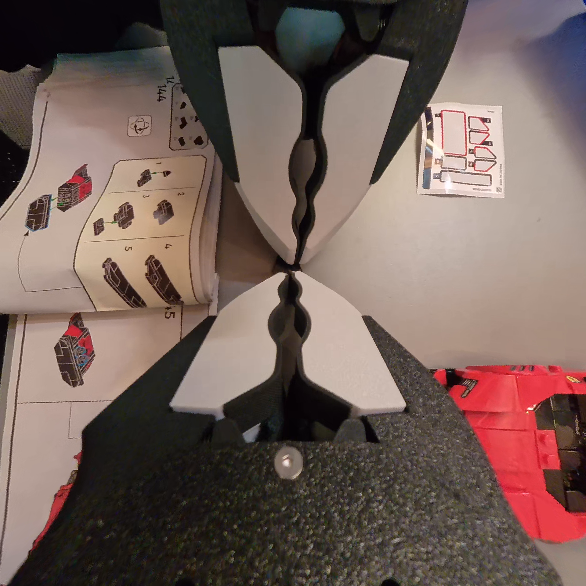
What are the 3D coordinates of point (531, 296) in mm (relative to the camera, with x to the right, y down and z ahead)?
(139, 2, 144)

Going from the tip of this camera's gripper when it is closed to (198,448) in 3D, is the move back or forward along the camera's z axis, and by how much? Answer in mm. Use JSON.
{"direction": "back", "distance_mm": 92}

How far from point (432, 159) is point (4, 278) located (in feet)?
0.851

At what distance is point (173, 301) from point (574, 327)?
226 mm

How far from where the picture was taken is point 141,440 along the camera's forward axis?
0.186ft

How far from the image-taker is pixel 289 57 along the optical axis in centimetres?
9.2

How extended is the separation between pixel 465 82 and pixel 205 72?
0.186 m

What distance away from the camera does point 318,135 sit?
93 millimetres

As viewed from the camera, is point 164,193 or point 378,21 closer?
point 378,21

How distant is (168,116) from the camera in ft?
0.561

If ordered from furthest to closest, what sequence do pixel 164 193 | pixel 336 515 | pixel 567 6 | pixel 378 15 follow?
pixel 567 6
pixel 164 193
pixel 378 15
pixel 336 515

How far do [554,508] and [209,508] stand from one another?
0.483 ft

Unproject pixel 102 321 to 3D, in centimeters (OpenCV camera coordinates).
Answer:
(-11.7, 1.8, 15.2)

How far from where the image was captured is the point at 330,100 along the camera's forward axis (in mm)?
86

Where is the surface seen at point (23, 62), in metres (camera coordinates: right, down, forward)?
(-0.206, -0.176, 0.188)

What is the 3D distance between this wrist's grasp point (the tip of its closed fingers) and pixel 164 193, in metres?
0.091

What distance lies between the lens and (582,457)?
109mm

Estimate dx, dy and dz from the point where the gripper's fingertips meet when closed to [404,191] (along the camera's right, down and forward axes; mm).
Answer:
(73, -57, 14)

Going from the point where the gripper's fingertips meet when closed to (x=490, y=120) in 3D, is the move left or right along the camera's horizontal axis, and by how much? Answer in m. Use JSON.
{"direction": "right", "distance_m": 0.132}

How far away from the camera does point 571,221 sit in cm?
14.9

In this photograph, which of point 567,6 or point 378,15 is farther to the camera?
point 567,6

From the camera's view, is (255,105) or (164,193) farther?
(164,193)

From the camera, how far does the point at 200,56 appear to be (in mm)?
75

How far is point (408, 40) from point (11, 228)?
0.685 ft

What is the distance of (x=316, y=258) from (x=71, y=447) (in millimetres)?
182

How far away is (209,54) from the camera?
2.96 inches

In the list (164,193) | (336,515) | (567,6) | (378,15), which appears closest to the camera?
(336,515)
